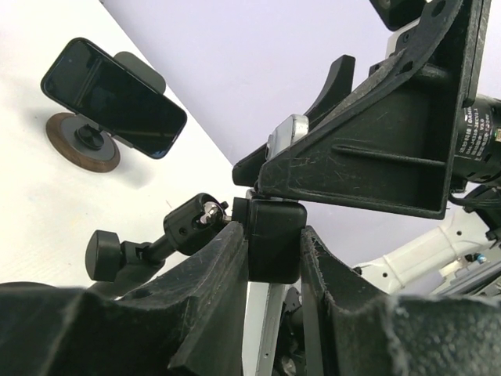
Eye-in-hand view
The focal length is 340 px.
Input: Does the black phone appear somewhere other than left of the photo's centre?
Output: no
Input: Suppose a check flags an error unless the black phone sits right of the gripper from the camera's view. Would the check pass?
Output: no
